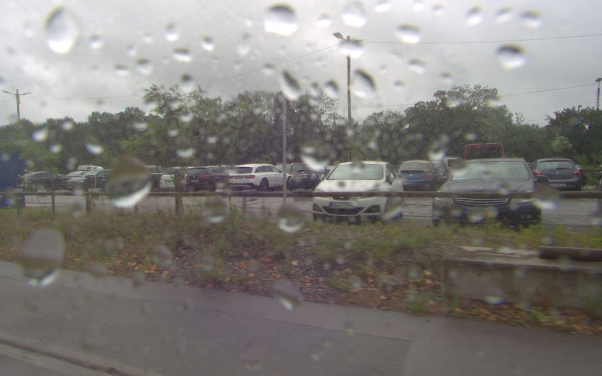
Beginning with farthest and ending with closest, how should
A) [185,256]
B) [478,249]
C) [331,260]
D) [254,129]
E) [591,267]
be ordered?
[254,129] → [185,256] → [331,260] → [478,249] → [591,267]

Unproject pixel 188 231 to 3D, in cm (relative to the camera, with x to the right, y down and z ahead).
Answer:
(-192, 71, 718)

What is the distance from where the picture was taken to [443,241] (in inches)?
237

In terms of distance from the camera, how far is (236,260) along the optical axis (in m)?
6.27

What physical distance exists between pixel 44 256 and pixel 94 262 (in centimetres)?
98

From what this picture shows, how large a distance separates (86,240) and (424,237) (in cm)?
575

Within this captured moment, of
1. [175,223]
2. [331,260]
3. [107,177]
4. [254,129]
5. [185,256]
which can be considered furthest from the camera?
[107,177]

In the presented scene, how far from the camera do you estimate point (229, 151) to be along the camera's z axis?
883 centimetres

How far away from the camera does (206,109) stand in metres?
9.14

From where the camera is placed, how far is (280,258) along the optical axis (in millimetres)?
6188

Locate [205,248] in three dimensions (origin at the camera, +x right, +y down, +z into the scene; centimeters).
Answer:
(-132, 81, 585)

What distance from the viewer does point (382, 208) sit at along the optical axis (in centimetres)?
924

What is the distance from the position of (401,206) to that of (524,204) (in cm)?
429

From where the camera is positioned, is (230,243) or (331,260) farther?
(230,243)

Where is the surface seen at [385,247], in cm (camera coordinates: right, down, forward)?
(113, 78, 603)

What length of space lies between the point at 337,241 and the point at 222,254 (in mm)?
1733

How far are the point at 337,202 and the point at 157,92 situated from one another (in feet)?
15.0

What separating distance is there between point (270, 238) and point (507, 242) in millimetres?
3220

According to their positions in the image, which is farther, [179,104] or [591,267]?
[179,104]

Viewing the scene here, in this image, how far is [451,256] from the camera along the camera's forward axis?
4.91m

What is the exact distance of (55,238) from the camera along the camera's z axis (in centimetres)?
743

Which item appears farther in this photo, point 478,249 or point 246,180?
point 246,180

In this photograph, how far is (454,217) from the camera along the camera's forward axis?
735cm
